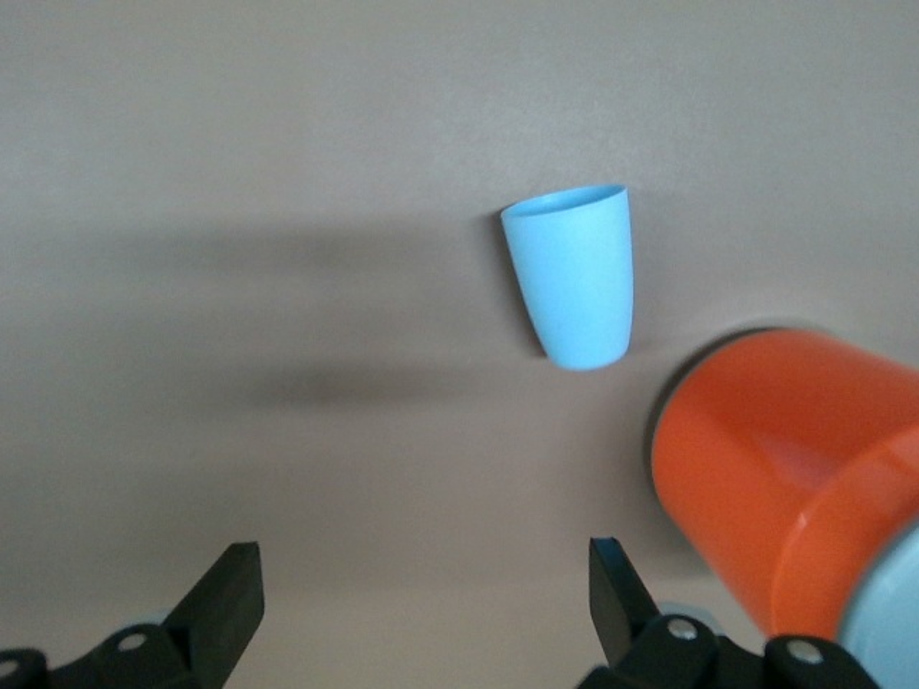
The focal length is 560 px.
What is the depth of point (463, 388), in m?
0.404
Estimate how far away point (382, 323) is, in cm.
38.9
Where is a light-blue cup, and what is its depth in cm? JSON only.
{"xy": [569, 237], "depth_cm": 31.1}
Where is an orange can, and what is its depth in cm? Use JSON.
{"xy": [786, 429], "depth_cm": 29.4}
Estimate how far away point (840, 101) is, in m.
0.360
